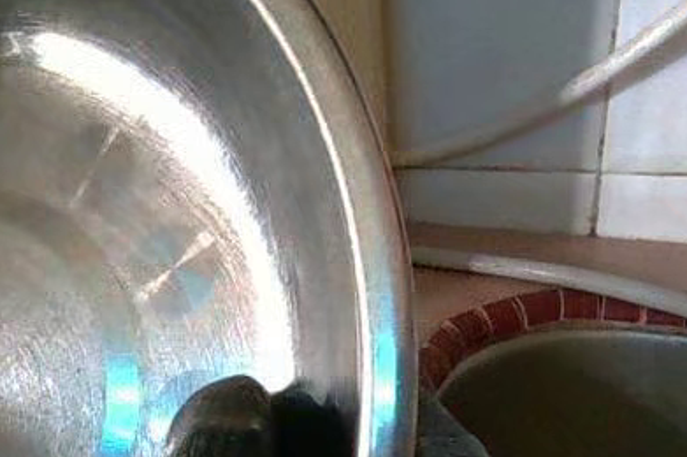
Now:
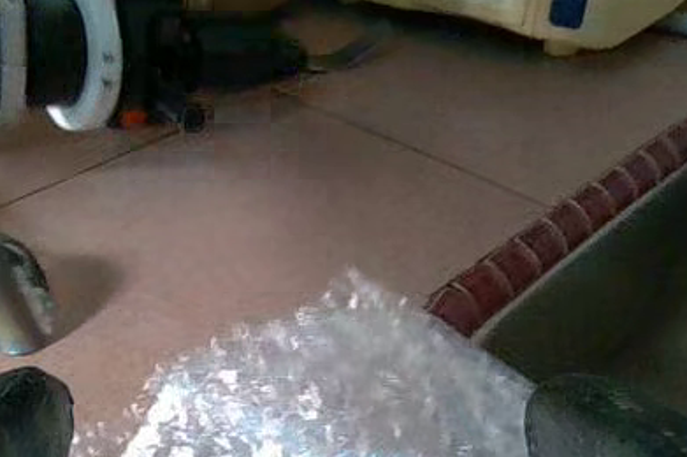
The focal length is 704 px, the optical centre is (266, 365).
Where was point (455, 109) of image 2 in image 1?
hidden
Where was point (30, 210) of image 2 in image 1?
out of view
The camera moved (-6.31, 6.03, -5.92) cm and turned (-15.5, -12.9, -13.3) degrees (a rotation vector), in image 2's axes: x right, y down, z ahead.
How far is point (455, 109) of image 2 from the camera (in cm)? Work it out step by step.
Same point in image 1: hidden, so can't triangulate
Depth by eye: about 36.5 cm
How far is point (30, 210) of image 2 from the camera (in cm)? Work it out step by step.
Same point in image 1: out of view, so can't triangulate
Depth by eye: about 33.3 cm
